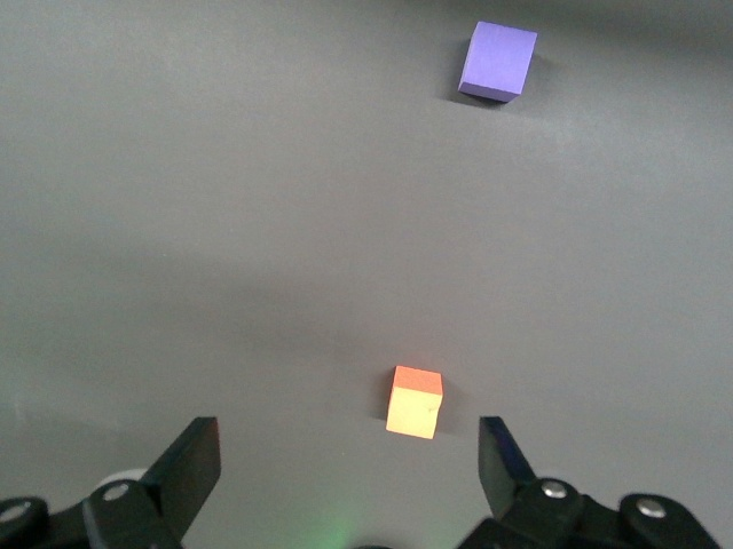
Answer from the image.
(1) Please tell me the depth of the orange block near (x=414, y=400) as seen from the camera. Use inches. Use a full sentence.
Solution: The orange block near (x=414, y=400) appears at a camera distance of 21.2 inches.
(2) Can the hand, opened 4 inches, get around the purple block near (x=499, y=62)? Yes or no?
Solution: yes
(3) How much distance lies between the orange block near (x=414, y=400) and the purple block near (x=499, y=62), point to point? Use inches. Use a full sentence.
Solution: The orange block near (x=414, y=400) and the purple block near (x=499, y=62) sit about 15.4 inches from each other.
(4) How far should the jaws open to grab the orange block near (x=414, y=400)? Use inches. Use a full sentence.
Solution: The orange block near (x=414, y=400) is approximately 2.5 inches in width.
